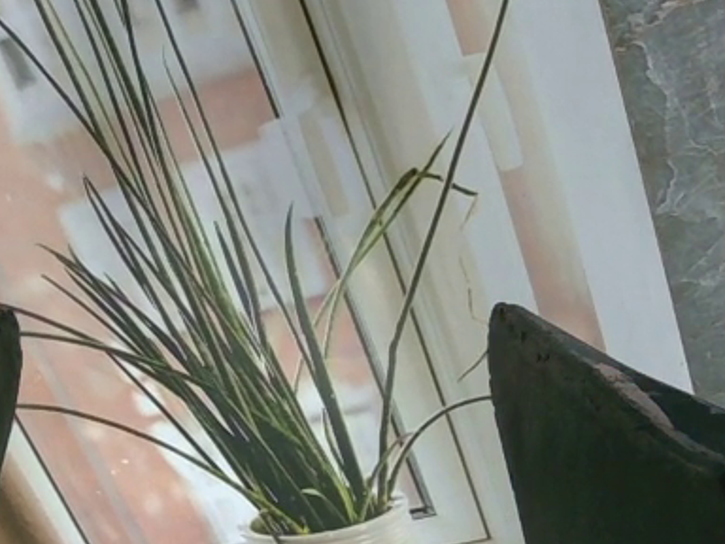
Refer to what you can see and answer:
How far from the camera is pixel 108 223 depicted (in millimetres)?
190

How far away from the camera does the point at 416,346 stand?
0.202 m

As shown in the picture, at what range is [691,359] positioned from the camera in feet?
0.681

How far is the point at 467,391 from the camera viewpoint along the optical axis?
0.680ft

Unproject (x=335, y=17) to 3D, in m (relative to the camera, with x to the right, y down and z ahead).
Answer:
(-0.006, -0.053, 0.169)

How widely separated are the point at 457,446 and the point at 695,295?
67mm

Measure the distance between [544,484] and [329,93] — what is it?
0.304 ft

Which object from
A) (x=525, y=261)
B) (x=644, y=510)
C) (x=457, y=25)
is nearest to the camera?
(x=644, y=510)

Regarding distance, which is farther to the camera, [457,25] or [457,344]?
[457,344]

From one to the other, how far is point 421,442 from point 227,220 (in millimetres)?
76

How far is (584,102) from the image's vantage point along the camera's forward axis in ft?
0.576

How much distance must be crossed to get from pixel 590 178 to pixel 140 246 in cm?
10.4

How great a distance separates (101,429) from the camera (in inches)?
8.50

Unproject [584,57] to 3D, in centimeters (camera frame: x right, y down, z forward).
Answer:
(4.5, -4.4, 17.1)

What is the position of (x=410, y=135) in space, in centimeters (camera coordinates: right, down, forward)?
(1.0, -3.0, 18.0)

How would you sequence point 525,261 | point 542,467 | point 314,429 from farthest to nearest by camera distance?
point 314,429 > point 525,261 > point 542,467

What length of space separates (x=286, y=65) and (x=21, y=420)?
12.2cm

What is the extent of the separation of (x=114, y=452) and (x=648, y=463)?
16.2 cm

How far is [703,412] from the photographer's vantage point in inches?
3.95

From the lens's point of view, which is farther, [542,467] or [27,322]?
[27,322]

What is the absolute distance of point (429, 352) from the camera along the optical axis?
0.203 m

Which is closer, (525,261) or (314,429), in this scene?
(525,261)

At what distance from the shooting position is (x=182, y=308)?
0.199m
